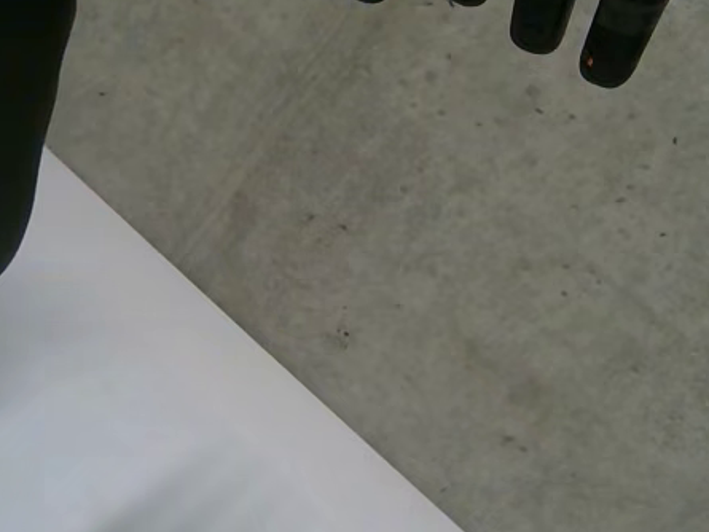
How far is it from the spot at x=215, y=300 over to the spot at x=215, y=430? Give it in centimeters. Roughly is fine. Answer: 24
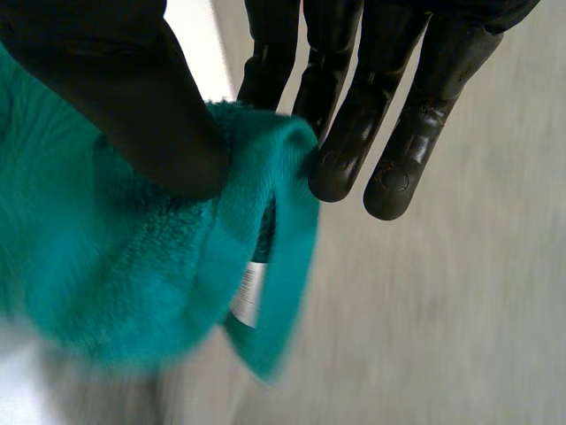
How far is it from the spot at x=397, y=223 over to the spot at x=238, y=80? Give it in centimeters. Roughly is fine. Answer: 38
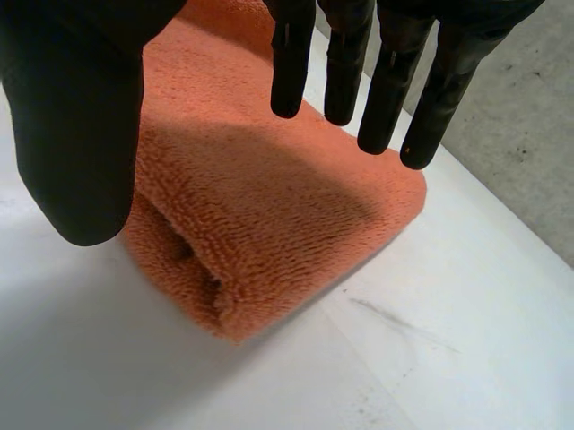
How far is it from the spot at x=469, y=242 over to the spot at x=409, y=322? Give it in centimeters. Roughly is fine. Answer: 19
